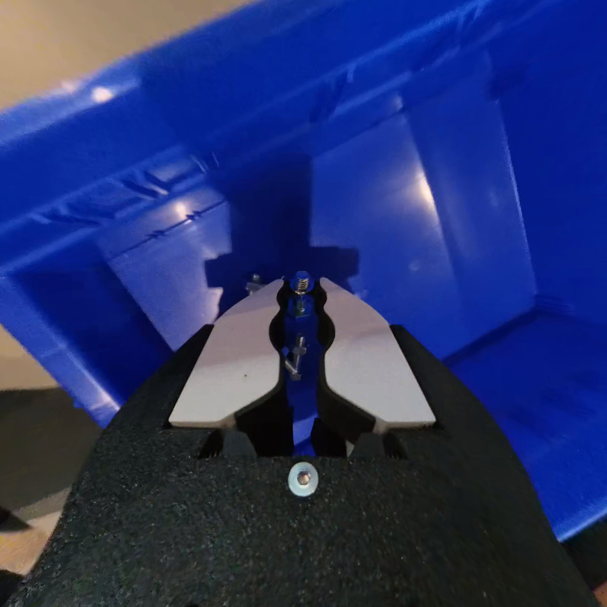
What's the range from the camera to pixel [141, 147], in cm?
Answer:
I'd say 6.7 cm.
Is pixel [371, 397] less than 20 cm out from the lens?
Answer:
yes
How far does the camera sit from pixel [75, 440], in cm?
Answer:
Its depth is about 16.7 cm.
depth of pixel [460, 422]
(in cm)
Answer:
Depth: 6.2 cm.
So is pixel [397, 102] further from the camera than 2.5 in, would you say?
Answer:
yes
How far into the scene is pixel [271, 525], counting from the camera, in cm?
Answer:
Pixel [271, 525] sits about 4.3 cm away.
